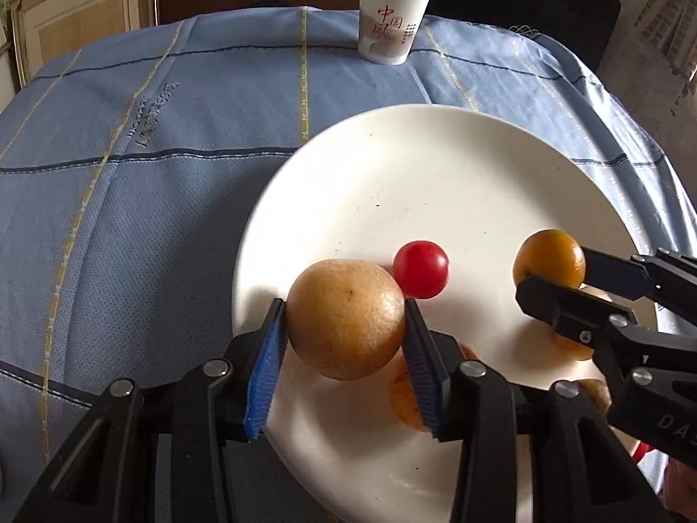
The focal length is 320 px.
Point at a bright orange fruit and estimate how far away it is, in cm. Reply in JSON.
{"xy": [549, 257], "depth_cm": 12.1}
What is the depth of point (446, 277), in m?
0.145
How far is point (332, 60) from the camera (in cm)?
28.8
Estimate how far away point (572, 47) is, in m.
0.946
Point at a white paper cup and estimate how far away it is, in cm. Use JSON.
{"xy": [392, 20], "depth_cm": 24.9}
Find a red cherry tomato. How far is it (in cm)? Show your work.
Location: (420, 269)
Opposite edges: (420, 240), (420, 299)
Apparent span = 299 - 240 = 59 px
Actual span ≈ 2.7 cm
Depth = focal length * actual span / apparent span = 320 * 2.7 / 59 = 14.6 cm
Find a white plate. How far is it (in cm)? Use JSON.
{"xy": [453, 176], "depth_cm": 20.2}
